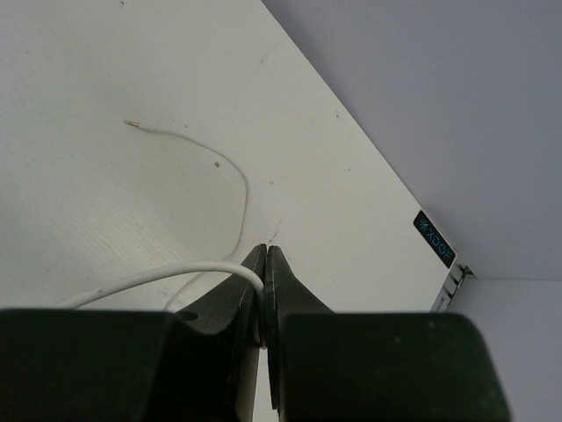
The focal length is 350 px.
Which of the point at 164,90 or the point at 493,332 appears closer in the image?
the point at 164,90

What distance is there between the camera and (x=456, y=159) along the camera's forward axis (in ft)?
1.54

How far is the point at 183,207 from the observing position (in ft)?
1.26

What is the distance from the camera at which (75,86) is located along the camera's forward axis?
1.148ft

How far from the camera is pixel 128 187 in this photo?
1.183 ft

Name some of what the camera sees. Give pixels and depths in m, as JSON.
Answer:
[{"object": "small metal plug", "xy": [132, 123], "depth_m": 0.370}]

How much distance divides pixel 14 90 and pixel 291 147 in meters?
0.30

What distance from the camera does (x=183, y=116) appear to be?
1.307 ft

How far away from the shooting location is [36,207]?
32.0 centimetres

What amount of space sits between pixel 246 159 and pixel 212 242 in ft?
0.36

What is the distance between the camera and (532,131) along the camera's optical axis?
15.12 inches

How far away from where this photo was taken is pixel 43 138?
330mm

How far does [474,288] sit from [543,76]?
1.260 ft

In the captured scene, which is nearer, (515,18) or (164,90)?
(515,18)

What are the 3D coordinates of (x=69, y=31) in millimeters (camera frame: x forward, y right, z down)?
(354, -221, -193)

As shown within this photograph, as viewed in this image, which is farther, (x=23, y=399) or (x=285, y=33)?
(x=285, y=33)

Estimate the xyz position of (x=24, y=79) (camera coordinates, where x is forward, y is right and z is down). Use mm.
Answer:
(330, -249, -132)

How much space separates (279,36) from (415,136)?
0.779 ft
